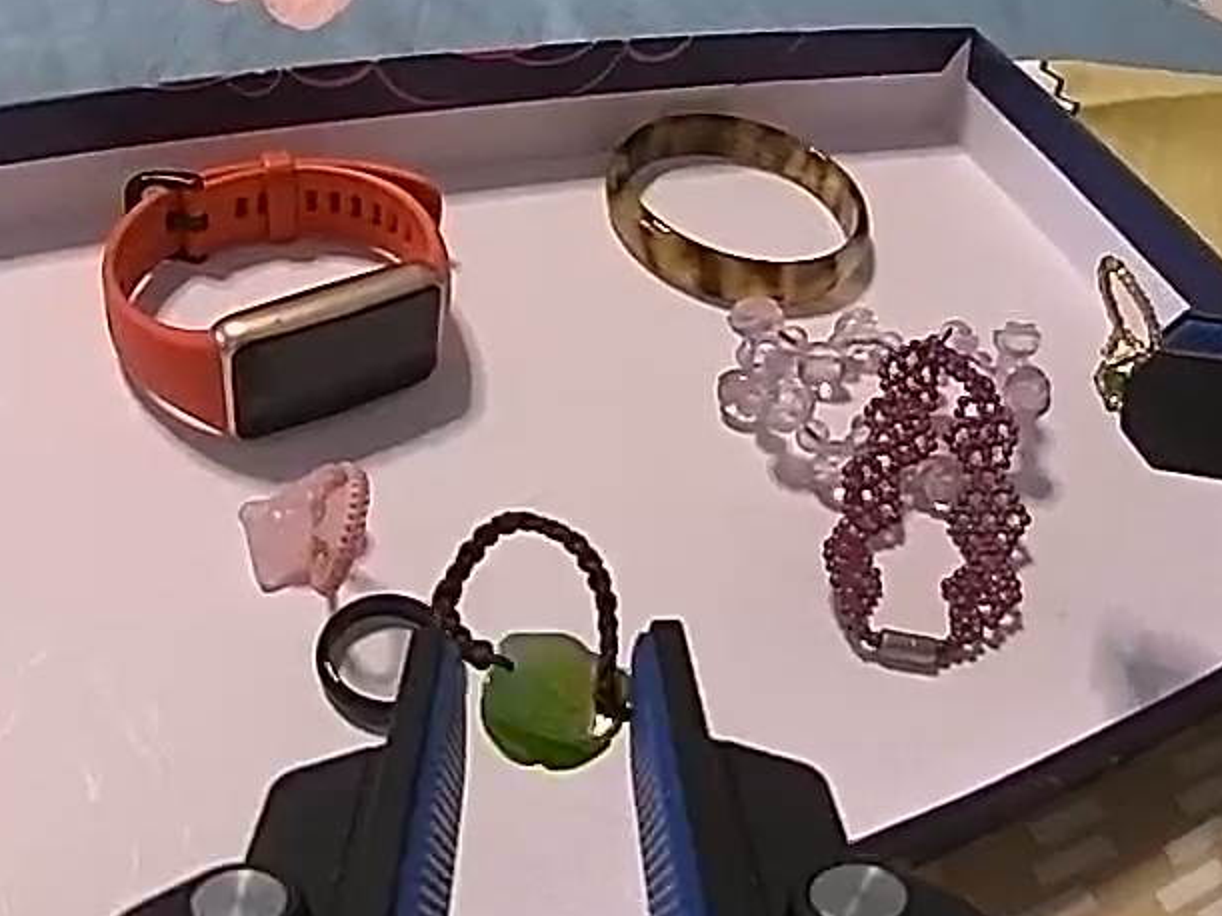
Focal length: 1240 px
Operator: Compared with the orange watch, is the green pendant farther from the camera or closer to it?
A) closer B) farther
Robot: A) closer
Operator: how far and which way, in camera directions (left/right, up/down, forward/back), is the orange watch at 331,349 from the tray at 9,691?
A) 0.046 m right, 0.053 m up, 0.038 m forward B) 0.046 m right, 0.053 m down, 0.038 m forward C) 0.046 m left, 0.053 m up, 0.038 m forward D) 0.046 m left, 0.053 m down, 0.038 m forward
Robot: A) 0.046 m right, 0.053 m up, 0.038 m forward
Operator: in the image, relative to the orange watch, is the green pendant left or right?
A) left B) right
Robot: B) right
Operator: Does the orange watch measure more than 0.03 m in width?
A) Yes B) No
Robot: A) Yes
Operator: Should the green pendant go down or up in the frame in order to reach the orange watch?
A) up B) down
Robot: A) up
